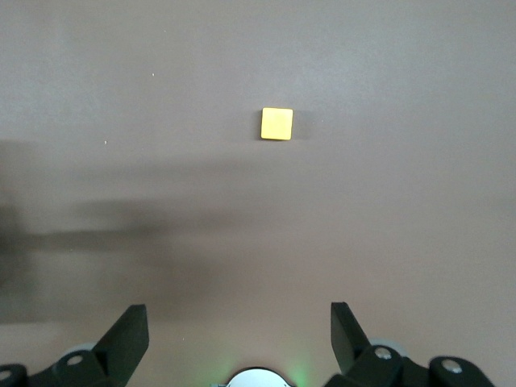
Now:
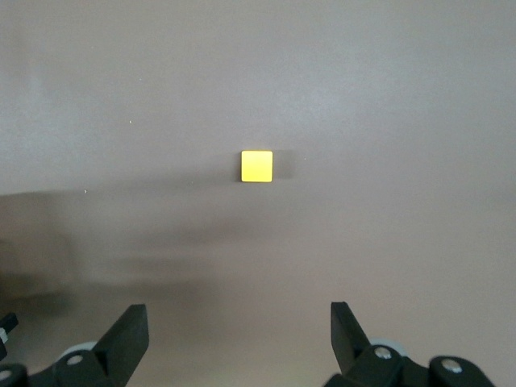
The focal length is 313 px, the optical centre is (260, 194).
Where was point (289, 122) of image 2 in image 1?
[310, 83]
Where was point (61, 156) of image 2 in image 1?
[83, 105]
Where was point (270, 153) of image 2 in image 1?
[290, 111]
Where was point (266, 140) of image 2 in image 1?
[286, 100]
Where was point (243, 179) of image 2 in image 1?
[263, 136]
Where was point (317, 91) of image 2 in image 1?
[339, 53]
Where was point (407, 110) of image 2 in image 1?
[426, 78]
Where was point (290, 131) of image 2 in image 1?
[310, 92]
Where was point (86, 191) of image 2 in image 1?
[107, 142]
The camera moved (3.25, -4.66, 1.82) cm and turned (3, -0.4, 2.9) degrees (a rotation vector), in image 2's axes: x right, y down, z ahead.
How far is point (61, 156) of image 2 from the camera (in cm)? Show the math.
Same point in image 1: (83, 105)
Lens distortion: small
With the camera's turn undone = (83, 105) rotated by (-3, 0.4, -2.9) degrees = (84, 132)
Parallax in y = 132 - 156 = -24 px
Pixels from centre = 132 - 194 = -62 px
Depth = (focal length * move down - pixels from centre * move ahead) / parallax = (313 * (-4.66) - (-62) * 1.82) / (-24) = (-1458.58 - (-112.84)) / (-24) = -1345.74 / (-24) = 56.1 cm
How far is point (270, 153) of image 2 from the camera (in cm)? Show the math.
Same point in image 1: (290, 111)
Lens distortion: small
With the camera's turn undone = (290, 111) rotated by (-3, 0.4, -2.9) degrees = (288, 127)
Parallax in y = 127 - 153 = -26 px
Pixels from centre = 127 - 194 = -67 px
Depth = (focal length * move down - pixels from centre * move ahead) / parallax = (313 * (-4.66) - (-67) * 1.82) / (-26) = (-1458.58 - (-121.94)) / (-26) = -1336.64 / (-26) = 51.4 cm
